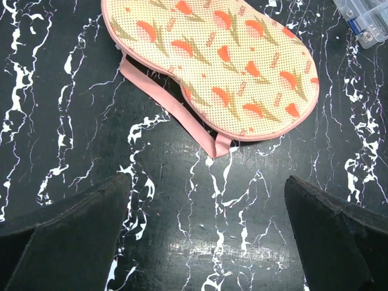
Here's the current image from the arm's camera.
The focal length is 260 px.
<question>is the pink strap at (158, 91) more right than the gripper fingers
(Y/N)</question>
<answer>N</answer>
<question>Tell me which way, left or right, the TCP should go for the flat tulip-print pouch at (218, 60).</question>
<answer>It's right for the flat tulip-print pouch at (218, 60).</answer>
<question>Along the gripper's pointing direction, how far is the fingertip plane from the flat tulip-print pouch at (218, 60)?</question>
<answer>221 mm.</answer>
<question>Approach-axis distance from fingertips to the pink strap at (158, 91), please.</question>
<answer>Approximately 207 mm.</answer>
